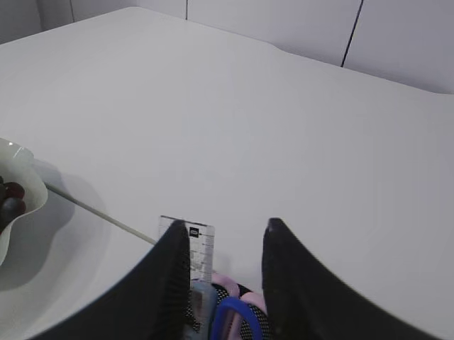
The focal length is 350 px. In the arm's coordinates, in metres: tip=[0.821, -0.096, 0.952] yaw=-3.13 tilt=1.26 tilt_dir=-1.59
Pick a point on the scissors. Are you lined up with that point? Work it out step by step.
Scissors: at (231, 314)
Going straight down, the gripper lands at: (208, 329)
Error right in the picture ≈ 0.012 m
Error up in the picture ≈ 0.005 m
Picture right, in the arm's axes = (cos(yaw), sin(yaw)) = (cos(-3.13), sin(-3.13)) = (-1.000, -0.012)
Picture up, in the arm's axes = (-sin(yaw), cos(yaw)) = (0.012, -1.000)
Move = error right × picture right + error up × picture up = 0.012 × (-1.000, -0.012) + 0.005 × (0.012, -1.000) = (-0.012, -0.005) m
New position = tip + move = (0.821, -0.096) + (-0.012, -0.005) = (0.809, -0.101) m
Distance to move = √((-0.012)² + (-0.005)²) = 0.013 m
Lined up (within 0.02 m)? 0.013 < 0.02, so yes
